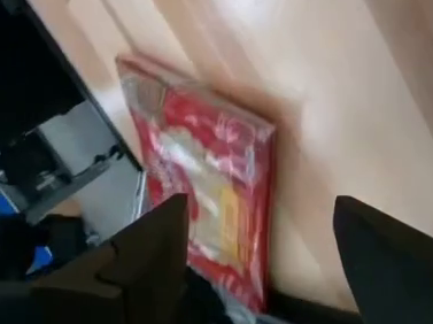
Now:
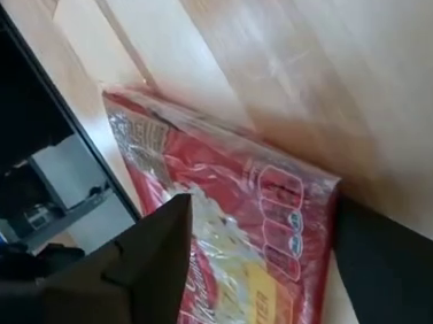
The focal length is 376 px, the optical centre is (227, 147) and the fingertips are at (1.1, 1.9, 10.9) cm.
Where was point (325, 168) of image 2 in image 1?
[272, 118]
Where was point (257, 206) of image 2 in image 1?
[226, 144]
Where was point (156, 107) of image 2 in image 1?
[157, 71]
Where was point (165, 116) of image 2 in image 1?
[164, 79]
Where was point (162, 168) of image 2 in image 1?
[164, 118]
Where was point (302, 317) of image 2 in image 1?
[256, 221]
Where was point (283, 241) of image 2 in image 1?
[242, 168]
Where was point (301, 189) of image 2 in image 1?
[252, 132]
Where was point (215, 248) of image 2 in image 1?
[197, 177]
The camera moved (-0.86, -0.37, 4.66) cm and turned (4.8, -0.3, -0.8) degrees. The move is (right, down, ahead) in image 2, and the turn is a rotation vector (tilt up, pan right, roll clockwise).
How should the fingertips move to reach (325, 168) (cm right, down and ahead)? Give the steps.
Match in image 1: (272, 118)
Lens distortion: small
Corrected for the turn = (272, 118) rotated by (-4.8, 0.3, 0.8) degrees = (274, 150)
Shift in x = 274 − 325 = -51 px
Pixels from centre = 274 − 227 = 47 px
Depth = (focal length × move right − pixels from centre × move ahead) ÷ shift = (376 × (-0.86) − 47 × 4.66) ÷ (-51) = (-323.36 − 219.02) ÷ (-51) = -542.38 ÷ (-51) = 10.6 cm
Right of the camera = (x − centre x) × depth ÷ focal length = (325 − 227) × 10.6 ÷ 376 = 2.8 cm
Down from the camera = (y − centre y) × depth ÷ focal length = (168 − 147) × 10.6 ÷ 376 = 0.6 cm
Offset = (right, down, depth) − fingertips = (2.8, 0.6, 10.6) − (1.1, 1.9, 10.9) = (1.7, -1.3, -0.3) cm
Between the fingers? maybe
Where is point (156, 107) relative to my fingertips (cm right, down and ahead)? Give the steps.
Match in image 1: (157, 71)
Lens distortion: small
Corrected for the turn = (157, 71) rotated by (-4.8, 0.3, 0.8) degrees = (161, 102)
Shift in x = 161 − 156 = 5 px, too small to triangulate
Estimated depth ≈ 12.7 cm
Right of the camera = (x − centre x) × depth ÷ focal length = (156 − 227) × 12.7 ÷ 376 = -2.4 cm
Down from the camera = (y − centre y) × depth ÷ focal length = (107 − 147) × 12.7 ÷ 376 = -1.4 cm
Offset = (right, down, depth) − fingertips = (-2.4, -1.4, 12.7) − (1.1, 1.9, 10.9) = (-3.5, -3.3, 1.8) cm
Between the fingers? no
